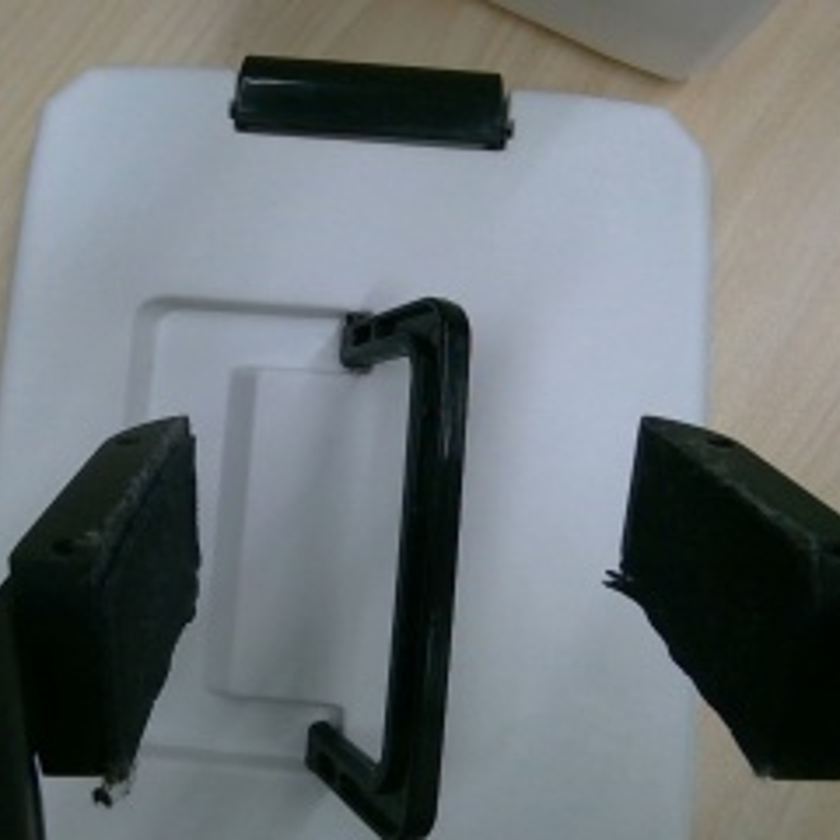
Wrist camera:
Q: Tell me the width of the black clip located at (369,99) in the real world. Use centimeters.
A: 1.9 centimeters.
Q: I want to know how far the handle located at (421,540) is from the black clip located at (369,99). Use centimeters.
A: 11.4 centimeters.
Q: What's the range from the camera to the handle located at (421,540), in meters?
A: 0.145 meters.
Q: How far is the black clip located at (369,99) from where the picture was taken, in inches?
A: 7.5 inches.
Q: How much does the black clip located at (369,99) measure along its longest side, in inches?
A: 2.7 inches.
